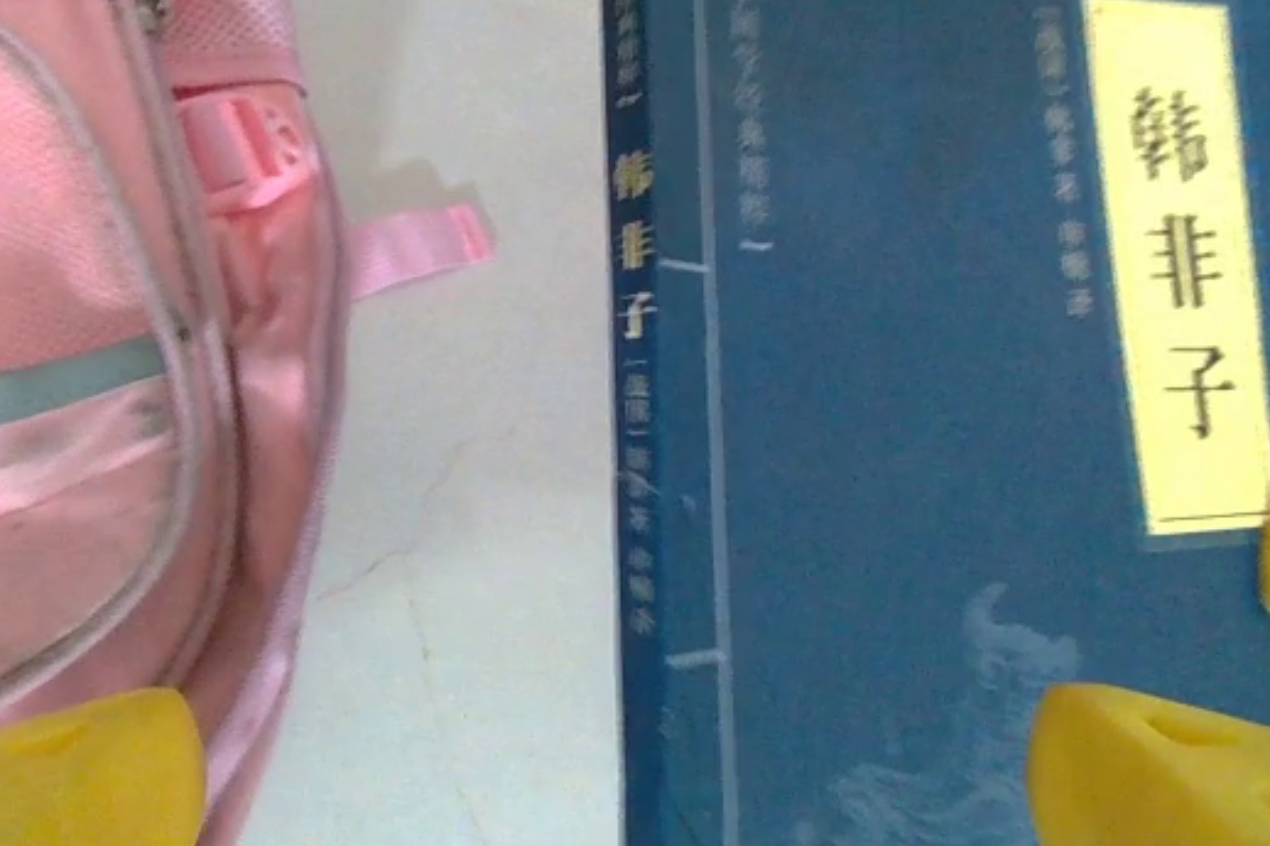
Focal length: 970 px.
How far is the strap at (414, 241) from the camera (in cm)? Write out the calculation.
Real span: about 2.6 cm
Endpoints: (406, 213), (425, 276)
Span in pixels = sqrt((425 - 406)^2 + (276 - 213)^2) = 66 px
Distance = focal length * real span / span in pixels = 970 * 2.6 / 66 = 38.2 cm
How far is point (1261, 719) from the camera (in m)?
0.155
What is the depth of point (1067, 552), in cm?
14.7
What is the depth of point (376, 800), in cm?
29.6
